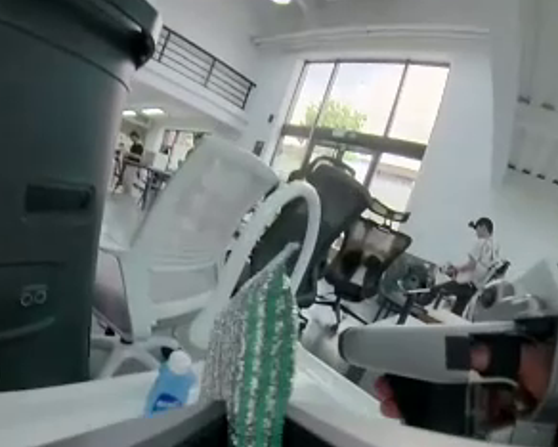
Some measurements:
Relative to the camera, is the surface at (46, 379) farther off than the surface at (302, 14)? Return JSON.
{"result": false}
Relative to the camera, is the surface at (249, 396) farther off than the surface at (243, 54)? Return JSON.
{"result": false}
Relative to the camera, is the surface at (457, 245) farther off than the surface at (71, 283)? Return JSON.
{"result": true}
